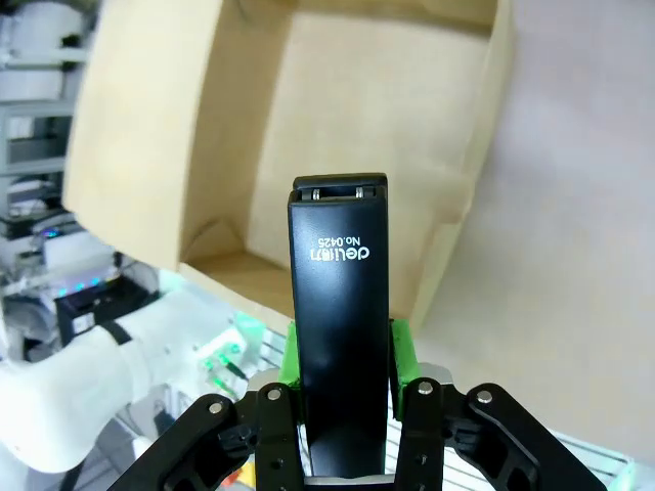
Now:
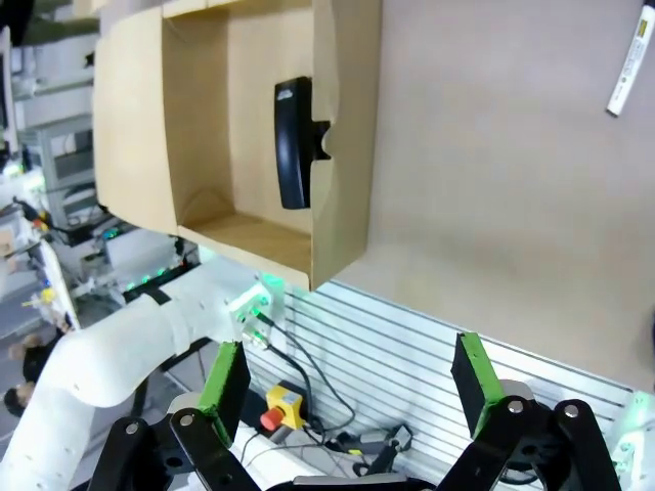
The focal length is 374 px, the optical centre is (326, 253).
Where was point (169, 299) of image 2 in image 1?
[130, 338]
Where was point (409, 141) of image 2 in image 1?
[509, 212]
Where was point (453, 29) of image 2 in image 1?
[584, 101]
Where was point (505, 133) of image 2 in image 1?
[611, 223]
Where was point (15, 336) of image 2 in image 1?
out of view
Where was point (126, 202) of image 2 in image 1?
[106, 216]
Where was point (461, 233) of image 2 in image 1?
[540, 321]
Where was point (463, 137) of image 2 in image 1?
[569, 219]
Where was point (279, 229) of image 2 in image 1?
hidden
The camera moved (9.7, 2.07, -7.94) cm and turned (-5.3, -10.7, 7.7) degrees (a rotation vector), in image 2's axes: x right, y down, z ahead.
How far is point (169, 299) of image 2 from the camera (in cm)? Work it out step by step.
In image 1: (130, 338)
Lens distortion: too large to triangulate
Depth by eye: about 56.1 cm
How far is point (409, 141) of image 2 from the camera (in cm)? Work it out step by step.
In image 1: (509, 212)
Lens distortion: too large to triangulate
Depth by eye: about 28.8 cm
